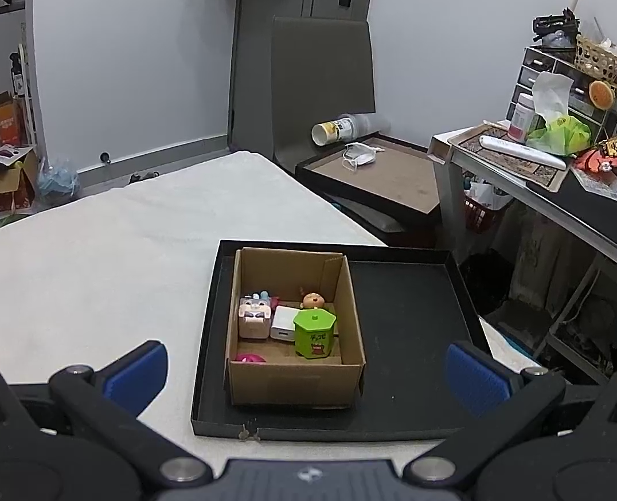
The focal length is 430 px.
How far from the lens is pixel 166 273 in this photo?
0.701 metres

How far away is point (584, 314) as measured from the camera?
904 mm

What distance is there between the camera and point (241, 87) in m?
1.924

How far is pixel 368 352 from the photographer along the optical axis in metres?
0.613

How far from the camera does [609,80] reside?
26.36 inches

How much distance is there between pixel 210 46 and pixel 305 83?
0.902 m

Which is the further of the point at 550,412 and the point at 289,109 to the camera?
the point at 289,109

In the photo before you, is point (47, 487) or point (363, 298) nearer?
point (47, 487)

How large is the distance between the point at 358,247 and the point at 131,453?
69.9 cm

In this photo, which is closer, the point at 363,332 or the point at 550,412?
the point at 550,412

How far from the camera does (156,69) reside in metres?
1.690

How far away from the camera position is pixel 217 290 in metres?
0.676

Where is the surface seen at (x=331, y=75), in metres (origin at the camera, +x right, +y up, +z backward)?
(0.069, 0.528, -1.215)

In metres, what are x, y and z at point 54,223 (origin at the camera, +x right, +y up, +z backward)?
(-0.523, 0.054, -0.767)

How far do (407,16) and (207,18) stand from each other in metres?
1.000

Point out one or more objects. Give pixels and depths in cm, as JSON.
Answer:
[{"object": "cluttered desk", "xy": [598, 199], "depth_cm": 62.0}, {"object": "face mask", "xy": [360, 155], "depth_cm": 117.7}, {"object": "pink-white robot toy", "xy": [253, 317], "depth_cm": 57.3}, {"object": "grey chair", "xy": [320, 84], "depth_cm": 120.1}, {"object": "green hexagonal pot", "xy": [313, 333], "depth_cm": 55.5}, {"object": "brown cardboard box", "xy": [296, 379], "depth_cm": 47.2}]

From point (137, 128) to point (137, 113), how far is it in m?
0.073

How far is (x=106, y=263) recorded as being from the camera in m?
0.699
